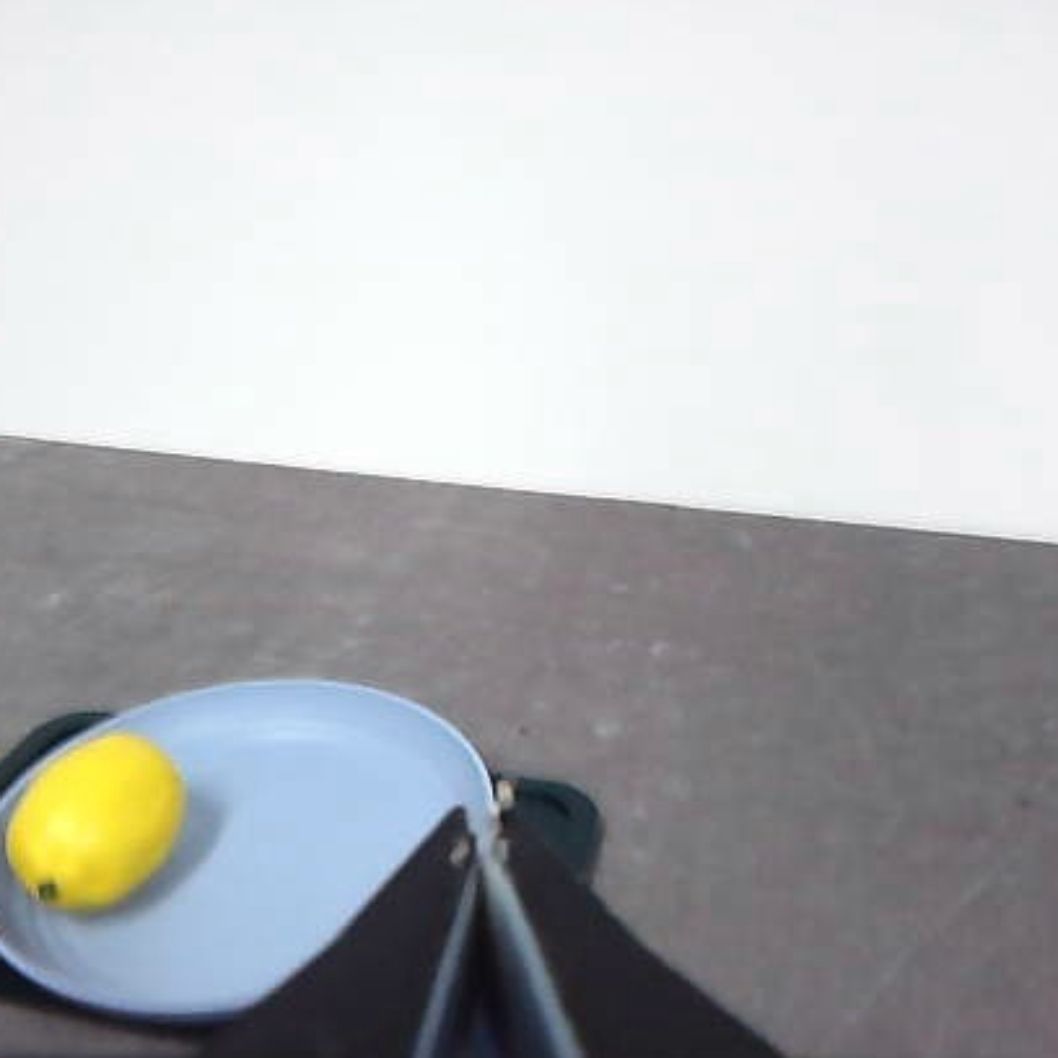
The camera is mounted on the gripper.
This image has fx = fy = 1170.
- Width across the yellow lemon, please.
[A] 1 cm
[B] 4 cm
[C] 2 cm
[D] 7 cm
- [D]
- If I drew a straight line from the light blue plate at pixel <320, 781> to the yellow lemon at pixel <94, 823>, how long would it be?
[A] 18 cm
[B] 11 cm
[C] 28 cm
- [B]
